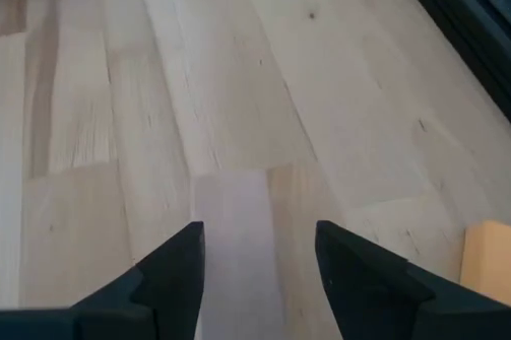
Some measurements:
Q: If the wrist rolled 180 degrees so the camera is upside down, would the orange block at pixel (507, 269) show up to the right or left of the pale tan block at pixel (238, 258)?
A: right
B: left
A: B
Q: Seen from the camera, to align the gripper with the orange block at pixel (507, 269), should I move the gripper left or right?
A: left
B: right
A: B
